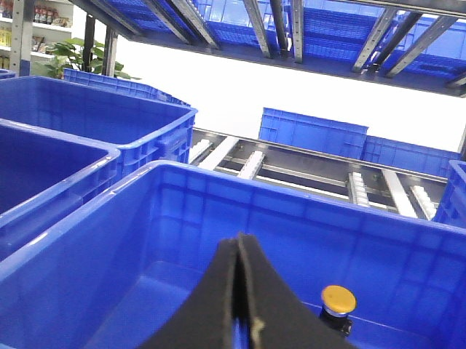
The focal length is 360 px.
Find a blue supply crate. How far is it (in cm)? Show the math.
Pixel: (285, 127)
Edge pixels: (261, 123), (364, 143)
Size in the image = √((364 − 261)² + (143 − 123)²) = 105 px
Actual size ≈ 42.5 cm
Distance = focal length × actual size ÷ size in the image = 360 × 42.5 ÷ 105 = 145.7 cm
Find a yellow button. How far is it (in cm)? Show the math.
Pixel: (338, 298)
Edge pixels: (322, 299), (355, 299)
Size in the image = 355 − 322 = 33 px
Actual size ≈ 3.8 cm
Distance = focal length × actual size ÷ size in the image = 360 × 3.8 ÷ 33 = 41.5 cm
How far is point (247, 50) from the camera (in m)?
1.899
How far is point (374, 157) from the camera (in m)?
1.748
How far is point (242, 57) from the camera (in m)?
1.911
